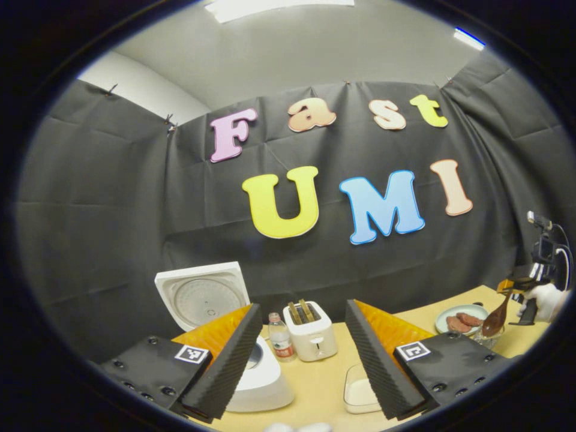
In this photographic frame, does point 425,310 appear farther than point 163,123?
No

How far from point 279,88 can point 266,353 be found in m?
2.944

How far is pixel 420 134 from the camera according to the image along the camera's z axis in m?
0.739

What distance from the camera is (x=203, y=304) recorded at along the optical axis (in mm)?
477

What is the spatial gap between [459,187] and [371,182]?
1.597ft

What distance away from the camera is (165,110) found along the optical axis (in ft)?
5.056

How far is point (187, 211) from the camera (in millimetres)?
972

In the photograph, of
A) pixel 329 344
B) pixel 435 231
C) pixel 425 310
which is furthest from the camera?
pixel 435 231

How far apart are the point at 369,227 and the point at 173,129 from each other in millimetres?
1476

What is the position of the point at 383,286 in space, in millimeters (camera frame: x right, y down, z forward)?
(429, 367, 742)

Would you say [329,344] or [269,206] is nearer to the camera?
[329,344]

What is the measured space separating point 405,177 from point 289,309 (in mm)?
816

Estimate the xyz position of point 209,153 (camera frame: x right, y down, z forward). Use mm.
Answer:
(-462, -414, 1002)

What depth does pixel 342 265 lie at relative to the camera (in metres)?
0.799

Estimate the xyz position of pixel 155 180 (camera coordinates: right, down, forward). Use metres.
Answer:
(-0.808, -0.245, 0.947)

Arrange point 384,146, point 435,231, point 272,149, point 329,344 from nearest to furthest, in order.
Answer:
point 329,344 → point 435,231 → point 384,146 → point 272,149

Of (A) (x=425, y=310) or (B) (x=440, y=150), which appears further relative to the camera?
(B) (x=440, y=150)

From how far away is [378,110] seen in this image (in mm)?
805

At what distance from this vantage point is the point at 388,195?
769mm

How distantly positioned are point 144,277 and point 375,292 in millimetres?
1129

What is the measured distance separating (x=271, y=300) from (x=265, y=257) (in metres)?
0.252

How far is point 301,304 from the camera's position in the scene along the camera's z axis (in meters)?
0.592

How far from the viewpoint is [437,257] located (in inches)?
26.63
